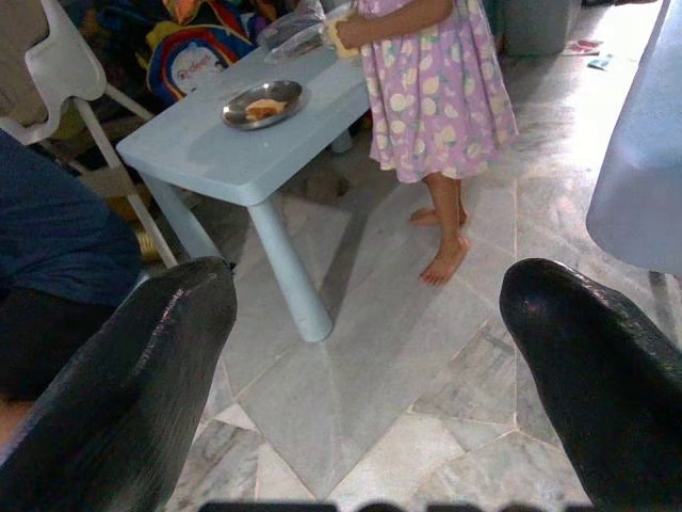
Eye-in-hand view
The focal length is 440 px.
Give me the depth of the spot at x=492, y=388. 86.9 centimeters
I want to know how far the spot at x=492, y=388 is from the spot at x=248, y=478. 52.6 centimeters
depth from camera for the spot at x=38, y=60 110.7 centimeters
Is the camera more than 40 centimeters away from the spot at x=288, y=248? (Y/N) Y
